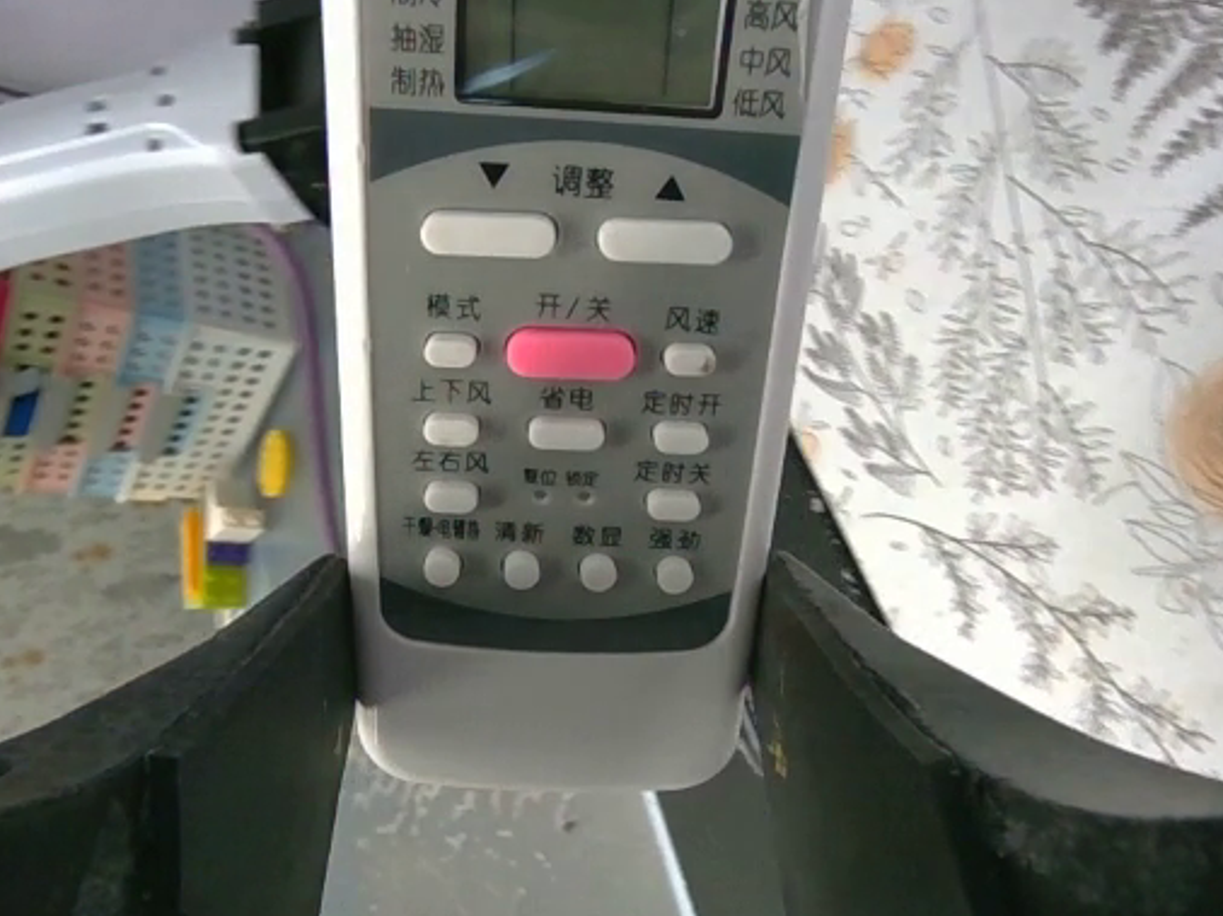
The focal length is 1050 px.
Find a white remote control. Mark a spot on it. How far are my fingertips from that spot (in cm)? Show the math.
Where the fingertips would meet: pixel (555, 575), depth: about 14.9 cm
White remote control: pixel (583, 71), depth: about 10.3 cm
Forward = object depth - fingertip depth = 10.3 - 14.9 = -4.6 cm
Right of the fingertips: about 0.3 cm
Down from the fingertips: about -5.5 cm
Straight-line distance = sqrt(forward^2 + right^2 + down^2) = sqrt((-4.6)^2 + 0.3^2 + (-5.5)^2) = 7.2 cm
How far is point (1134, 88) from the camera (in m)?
0.271
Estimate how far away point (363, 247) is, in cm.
11.1
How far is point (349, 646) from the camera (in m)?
0.131
